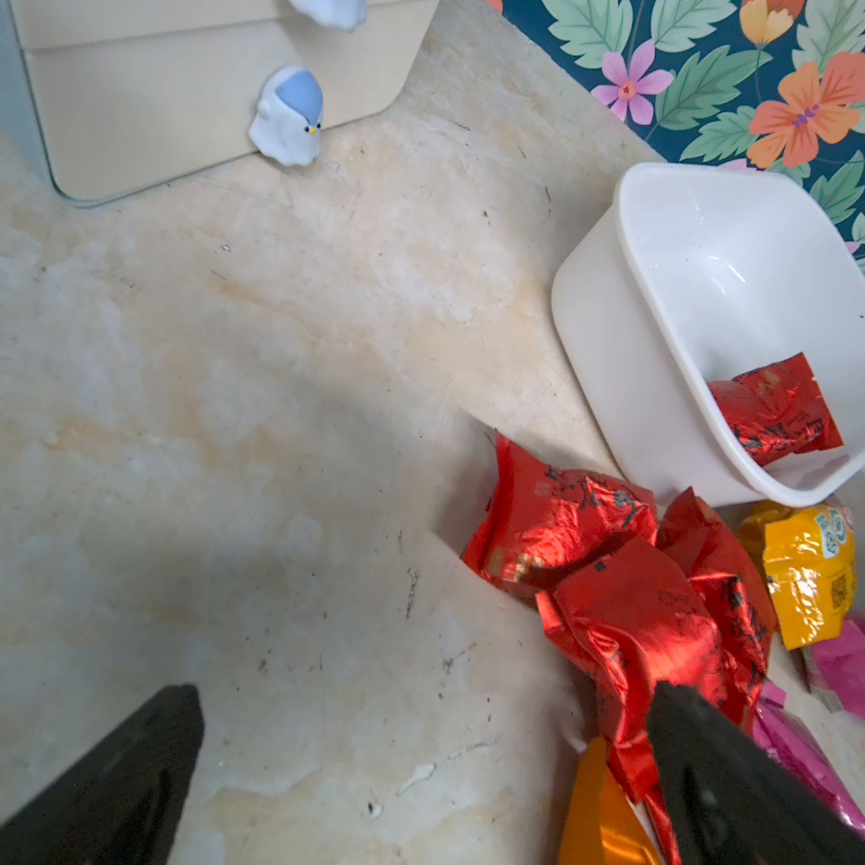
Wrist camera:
The Euclidean distance from the gripper fingertips to the red packet @ x=772, y=404 is 251 millimeters.
Laterally, the small white plush toy @ x=287, y=124 lies away from the gripper tips by 58 millimeters left.
Aligning the TCP with the storage box @ x=118, y=88 requires a shift to the left.
The storage box @ x=118, y=88 lies ahead of the gripper tips, along the gripper axis, by 112 millimeters.
The photo places the small white plush toy @ x=287, y=124 at a depth of 185 millimeters.
